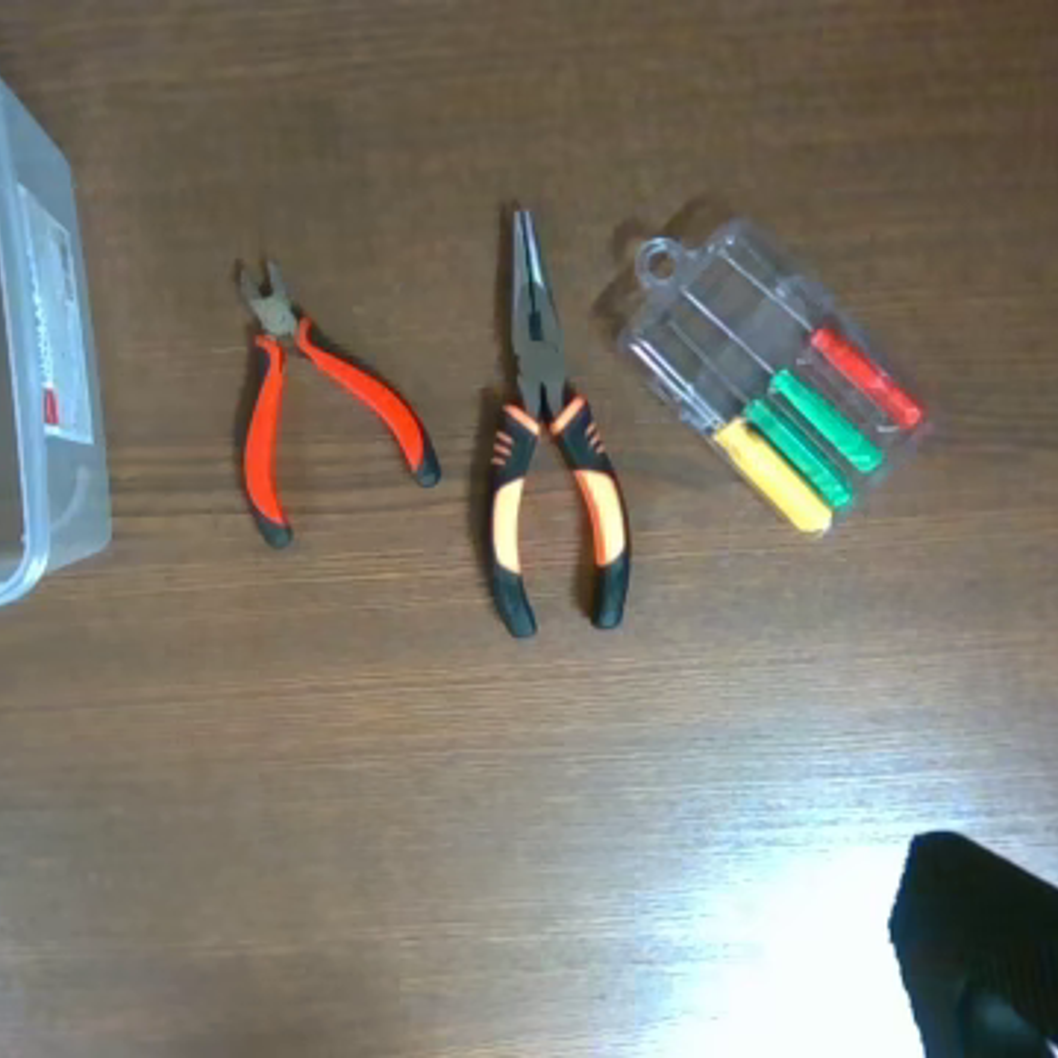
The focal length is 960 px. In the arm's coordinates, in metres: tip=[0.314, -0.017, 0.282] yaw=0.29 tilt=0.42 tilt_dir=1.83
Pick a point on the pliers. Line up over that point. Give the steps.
Pliers: pixel (286, 333)
Going straight down, the gripper lands at: (430, 604)
Gap right in the image ≈ -0.058 m
Gap up in the image ≈ 0.109 m
Image right, in the arm's axes = (cos(yaw), sin(yaw)) = (cos(0.29), sin(0.29)) = (0.958, 0.286)
Image up, in the arm's axes = (-sin(yaw), cos(yaw)) = (-0.286, 0.958)
Move = gap right * image right + gap up * image up = -0.058 * (0.958, 0.286) + 0.109 * (-0.286, 0.958) = (-0.087, 0.088) m
Goal = tip + move = (0.314, -0.017) + (-0.087, 0.088) = (0.227, 0.071) m
Length of the move = sqrt((-0.087)^2 + 0.088^2) = 0.124 m
Lined up before the move (within 0.02 m)? 0.124 >= 0.02, so no
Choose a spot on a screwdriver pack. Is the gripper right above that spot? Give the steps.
Screwdriver pack: pixel (762, 365)
Going straight down, the gripper lands at: (430, 604)
Gap right in the image ≈ 0.131 m
Gap up in the image ≈ 0.098 m
Image right, in the arm's axes = (cos(yaw), sin(yaw)) = (cos(0.29), sin(0.29)) = (0.958, 0.286)
Image up, in the arm's axes = (-sin(yaw), cos(yaw)) = (-0.286, 0.958)
Move = gap right * image right + gap up * image up = 0.131 * (0.958, 0.286) + 0.098 * (-0.286, 0.958) = (0.097, 0.131) m
Goal = tip + move = (0.314, -0.017) + (0.097, 0.131) = (0.411, 0.114) m
Length of the move = sqrt(0.097^2 + 0.131^2) = 0.163 m
Lined up (within 0.02 m)? 0.163 >= 0.02, so no
